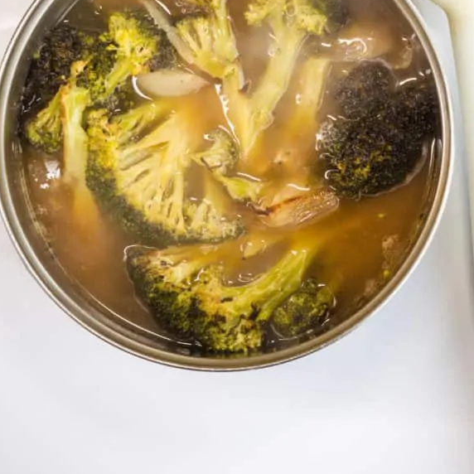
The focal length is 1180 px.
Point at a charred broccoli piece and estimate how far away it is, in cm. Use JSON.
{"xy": [89, 86], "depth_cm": 50.2}
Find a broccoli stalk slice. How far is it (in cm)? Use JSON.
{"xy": [152, 176], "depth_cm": 50.5}
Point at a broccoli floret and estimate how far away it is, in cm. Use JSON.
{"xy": [219, 302], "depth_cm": 50.2}
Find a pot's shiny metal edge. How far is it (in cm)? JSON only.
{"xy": [16, 221], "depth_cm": 49.2}
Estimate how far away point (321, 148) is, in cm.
50.4
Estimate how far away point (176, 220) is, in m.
0.504
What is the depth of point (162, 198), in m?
0.505
